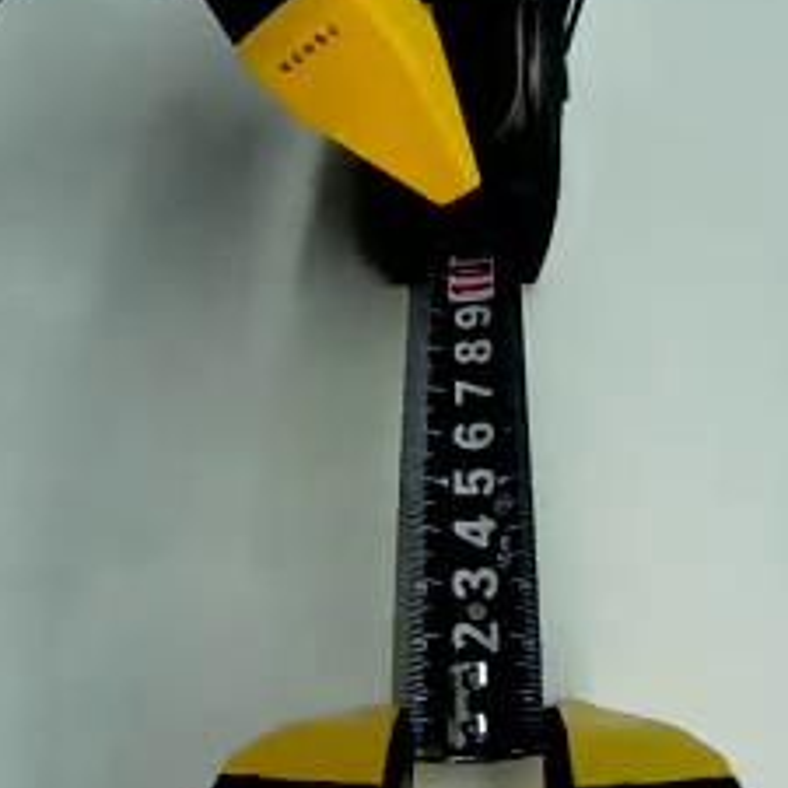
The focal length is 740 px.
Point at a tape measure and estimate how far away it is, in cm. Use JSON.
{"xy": [471, 653], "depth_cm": 11.9}
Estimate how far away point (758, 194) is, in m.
0.193
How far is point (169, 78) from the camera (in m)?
0.241
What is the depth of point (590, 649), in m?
0.132
